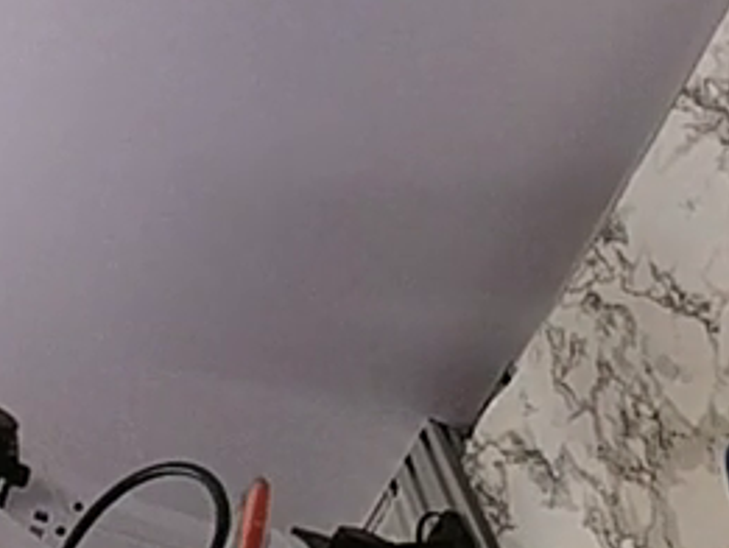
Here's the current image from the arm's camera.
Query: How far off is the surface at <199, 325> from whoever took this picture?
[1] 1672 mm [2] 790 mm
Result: [2] 790 mm
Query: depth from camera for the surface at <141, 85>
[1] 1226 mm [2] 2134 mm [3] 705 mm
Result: [3] 705 mm
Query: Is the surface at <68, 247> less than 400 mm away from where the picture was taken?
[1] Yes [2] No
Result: [2] No
